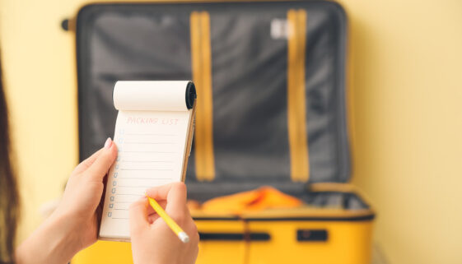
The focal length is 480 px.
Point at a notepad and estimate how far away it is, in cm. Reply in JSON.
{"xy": [147, 146], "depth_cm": 55.3}
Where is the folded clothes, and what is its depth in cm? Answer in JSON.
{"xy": [249, 201], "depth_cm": 86.5}
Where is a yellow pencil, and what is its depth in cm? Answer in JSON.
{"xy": [169, 220], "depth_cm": 47.7}
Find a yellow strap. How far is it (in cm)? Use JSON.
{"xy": [297, 96], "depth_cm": 91.7}
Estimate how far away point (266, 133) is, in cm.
92.3
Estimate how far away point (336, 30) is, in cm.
90.2
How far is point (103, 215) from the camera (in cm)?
55.3
